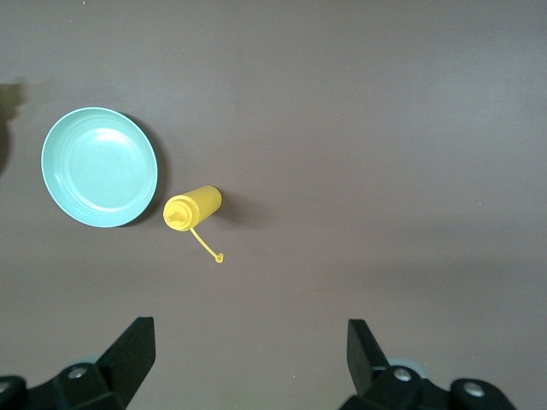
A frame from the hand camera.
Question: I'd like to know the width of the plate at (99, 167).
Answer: About 20.0 centimetres

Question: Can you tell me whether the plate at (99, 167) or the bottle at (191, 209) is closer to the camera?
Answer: The bottle

